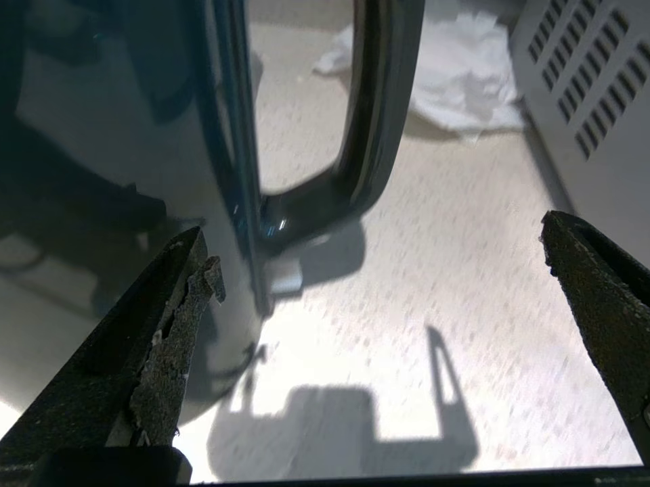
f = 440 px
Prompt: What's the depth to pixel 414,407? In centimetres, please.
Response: 22.9 centimetres

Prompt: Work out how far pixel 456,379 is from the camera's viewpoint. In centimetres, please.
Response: 24.2 centimetres

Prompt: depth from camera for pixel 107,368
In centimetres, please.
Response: 7.6 centimetres

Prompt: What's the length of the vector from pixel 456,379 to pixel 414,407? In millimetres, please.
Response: 31 millimetres

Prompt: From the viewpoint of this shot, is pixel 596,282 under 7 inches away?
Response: yep

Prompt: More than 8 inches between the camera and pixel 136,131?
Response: nope

